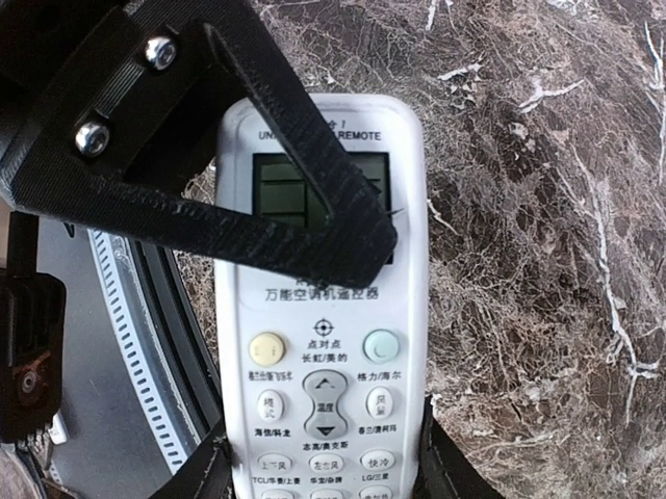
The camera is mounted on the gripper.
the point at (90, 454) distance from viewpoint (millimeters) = 376
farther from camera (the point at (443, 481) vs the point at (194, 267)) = point at (194, 267)
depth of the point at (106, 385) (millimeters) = 364
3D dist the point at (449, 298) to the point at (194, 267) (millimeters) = 231
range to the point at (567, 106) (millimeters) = 226
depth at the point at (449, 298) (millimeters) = 251
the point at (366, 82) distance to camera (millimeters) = 284
